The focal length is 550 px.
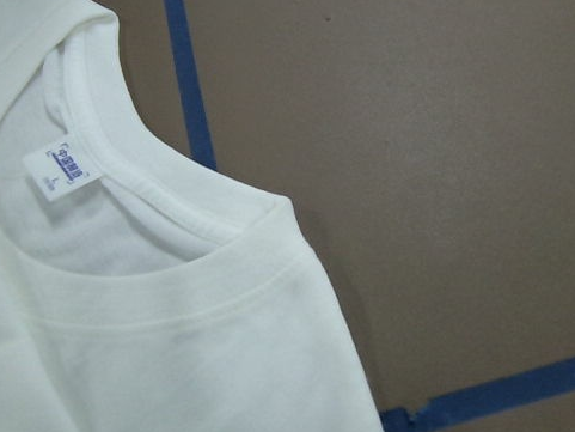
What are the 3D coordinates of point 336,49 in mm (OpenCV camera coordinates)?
(24, -80, 262)

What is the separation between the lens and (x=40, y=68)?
0.911ft

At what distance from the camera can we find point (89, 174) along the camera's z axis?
24.6 centimetres

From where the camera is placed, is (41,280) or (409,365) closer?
(409,365)

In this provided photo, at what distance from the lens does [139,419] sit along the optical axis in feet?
0.638

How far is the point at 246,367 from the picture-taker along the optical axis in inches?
7.81

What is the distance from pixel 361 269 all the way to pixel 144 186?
100mm

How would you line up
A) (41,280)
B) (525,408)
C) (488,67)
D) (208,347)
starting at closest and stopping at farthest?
(525,408) → (208,347) → (41,280) → (488,67)

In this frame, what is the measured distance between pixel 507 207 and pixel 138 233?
5.88 inches

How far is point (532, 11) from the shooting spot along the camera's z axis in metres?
0.258

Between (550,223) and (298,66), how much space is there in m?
0.131

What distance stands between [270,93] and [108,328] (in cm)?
12.2

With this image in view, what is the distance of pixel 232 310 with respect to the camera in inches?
8.17

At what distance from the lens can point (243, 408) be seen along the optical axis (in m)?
0.192

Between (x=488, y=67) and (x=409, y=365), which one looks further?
(x=488, y=67)

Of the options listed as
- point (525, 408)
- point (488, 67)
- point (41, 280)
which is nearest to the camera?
point (525, 408)

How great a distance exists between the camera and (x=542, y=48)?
0.813 ft

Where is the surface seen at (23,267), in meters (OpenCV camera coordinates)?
(-0.106, 0.021, 0.230)

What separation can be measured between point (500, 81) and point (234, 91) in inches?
4.78

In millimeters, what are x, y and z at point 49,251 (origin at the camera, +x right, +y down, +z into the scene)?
(-97, 14, 231)

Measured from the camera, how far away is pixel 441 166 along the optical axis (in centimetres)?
22.7

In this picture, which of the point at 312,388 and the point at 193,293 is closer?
the point at 312,388

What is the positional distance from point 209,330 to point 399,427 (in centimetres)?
7.4
